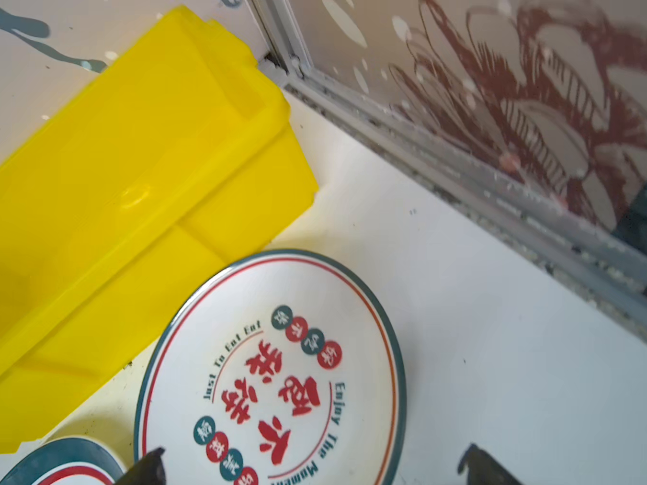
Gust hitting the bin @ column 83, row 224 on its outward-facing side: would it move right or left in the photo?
right
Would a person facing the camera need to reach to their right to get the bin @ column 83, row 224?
yes
